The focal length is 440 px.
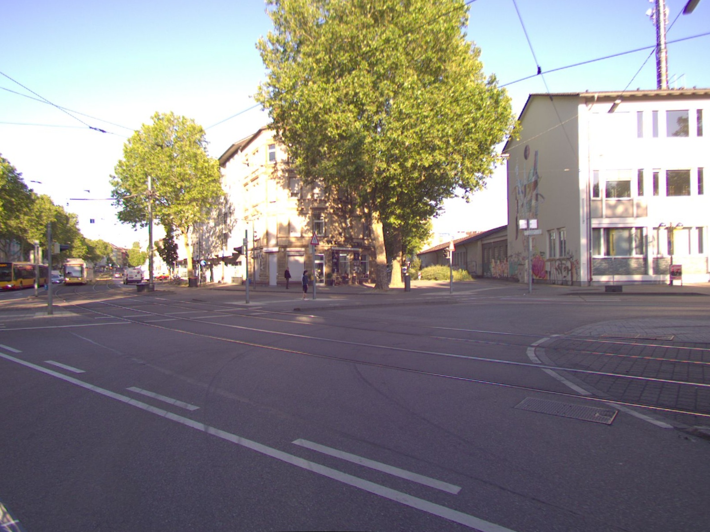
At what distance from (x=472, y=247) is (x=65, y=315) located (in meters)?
48.1

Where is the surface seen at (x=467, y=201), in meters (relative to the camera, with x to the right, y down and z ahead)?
(9.12, -5.12, 37.00)

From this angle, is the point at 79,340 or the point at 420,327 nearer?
the point at 79,340

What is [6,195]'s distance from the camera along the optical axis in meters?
51.5

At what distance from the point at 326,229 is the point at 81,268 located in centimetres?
3660

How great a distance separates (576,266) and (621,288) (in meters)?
5.95

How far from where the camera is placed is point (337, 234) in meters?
42.9

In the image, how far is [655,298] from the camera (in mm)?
21336

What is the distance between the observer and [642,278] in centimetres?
2992

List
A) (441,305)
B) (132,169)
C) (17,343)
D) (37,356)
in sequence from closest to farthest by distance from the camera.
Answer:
(37,356), (17,343), (441,305), (132,169)

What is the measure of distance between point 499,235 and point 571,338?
46165 mm

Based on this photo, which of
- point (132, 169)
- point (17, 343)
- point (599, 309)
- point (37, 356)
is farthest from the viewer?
point (132, 169)

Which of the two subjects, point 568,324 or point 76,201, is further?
point 76,201

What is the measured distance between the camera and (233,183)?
52.0 m

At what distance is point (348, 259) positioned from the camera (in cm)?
4465

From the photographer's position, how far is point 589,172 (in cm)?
2989

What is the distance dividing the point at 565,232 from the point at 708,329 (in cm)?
2245

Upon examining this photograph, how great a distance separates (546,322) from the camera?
12.7m

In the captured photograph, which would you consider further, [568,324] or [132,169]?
[132,169]

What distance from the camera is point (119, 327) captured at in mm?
12182

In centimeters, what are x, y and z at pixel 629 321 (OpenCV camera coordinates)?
(733, 145, 1242)

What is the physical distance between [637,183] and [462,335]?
2654cm

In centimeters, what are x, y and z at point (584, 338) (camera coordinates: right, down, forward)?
(494, 152, 996)
